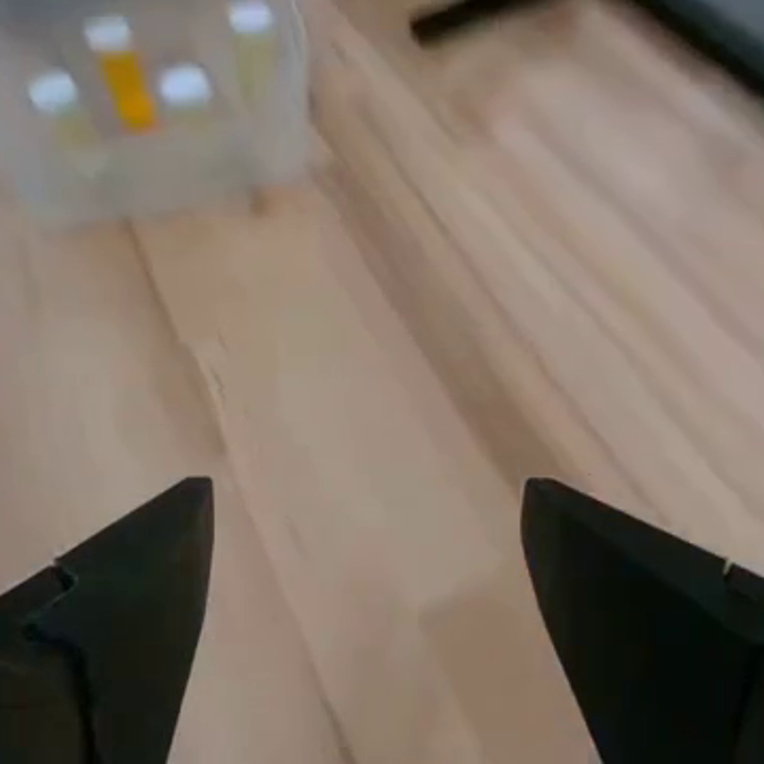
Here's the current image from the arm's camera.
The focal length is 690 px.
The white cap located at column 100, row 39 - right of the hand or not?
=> No
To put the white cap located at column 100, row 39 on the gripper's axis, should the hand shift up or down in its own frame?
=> up
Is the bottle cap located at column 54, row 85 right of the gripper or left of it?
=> left
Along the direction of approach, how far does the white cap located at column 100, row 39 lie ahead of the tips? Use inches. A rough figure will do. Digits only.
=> 14
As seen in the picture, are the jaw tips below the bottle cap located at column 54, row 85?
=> Yes
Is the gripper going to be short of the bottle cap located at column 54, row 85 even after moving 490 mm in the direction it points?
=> No
